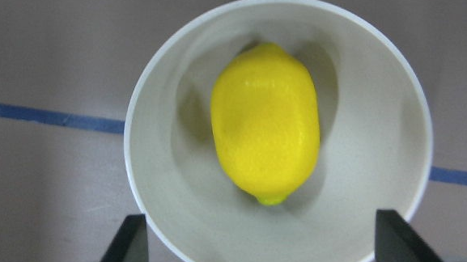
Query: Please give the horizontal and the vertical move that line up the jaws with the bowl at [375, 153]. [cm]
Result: 7.1 centimetres right; 1.2 centimetres up
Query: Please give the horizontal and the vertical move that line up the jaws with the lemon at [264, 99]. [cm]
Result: 0.5 centimetres right; 4.6 centimetres up
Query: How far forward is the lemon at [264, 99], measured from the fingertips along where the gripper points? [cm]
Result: 4.0 centimetres
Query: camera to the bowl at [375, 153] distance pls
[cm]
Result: 21.6 centimetres
